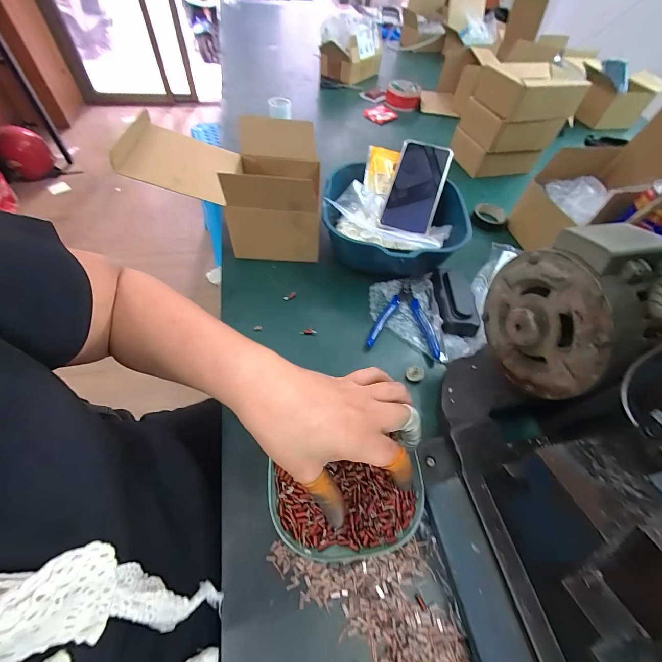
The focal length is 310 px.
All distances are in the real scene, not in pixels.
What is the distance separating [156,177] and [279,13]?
1190mm

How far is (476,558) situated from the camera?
0.810ft

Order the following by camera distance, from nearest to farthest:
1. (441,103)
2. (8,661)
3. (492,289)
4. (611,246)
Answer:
(8,661) → (611,246) → (492,289) → (441,103)

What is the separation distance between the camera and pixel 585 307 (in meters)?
0.225

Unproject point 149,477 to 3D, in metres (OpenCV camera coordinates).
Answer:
(-0.133, 0.108, 0.228)

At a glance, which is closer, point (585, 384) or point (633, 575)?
point (633, 575)

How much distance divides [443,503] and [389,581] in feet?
0.247

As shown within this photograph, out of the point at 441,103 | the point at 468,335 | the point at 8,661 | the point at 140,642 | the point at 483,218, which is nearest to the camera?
the point at 8,661

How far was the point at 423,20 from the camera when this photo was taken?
1.012 meters

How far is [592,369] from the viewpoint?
22.8 cm

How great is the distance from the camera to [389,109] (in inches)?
30.80

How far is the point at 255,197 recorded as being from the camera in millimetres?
373

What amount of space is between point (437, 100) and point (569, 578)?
99.7 cm

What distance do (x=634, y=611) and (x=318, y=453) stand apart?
0.211m

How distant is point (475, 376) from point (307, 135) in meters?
0.387

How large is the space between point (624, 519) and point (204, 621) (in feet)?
0.902

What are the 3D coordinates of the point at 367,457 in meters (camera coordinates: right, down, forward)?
(0.026, 0.090, 0.221)

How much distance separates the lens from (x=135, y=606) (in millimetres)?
164

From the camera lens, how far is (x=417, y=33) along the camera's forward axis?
1.049 metres

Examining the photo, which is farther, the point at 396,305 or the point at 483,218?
the point at 483,218

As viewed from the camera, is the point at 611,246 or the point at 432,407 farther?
the point at 432,407

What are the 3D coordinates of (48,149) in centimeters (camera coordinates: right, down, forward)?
(-159.4, -102.2, 174.9)

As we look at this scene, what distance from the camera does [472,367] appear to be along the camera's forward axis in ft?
1.186
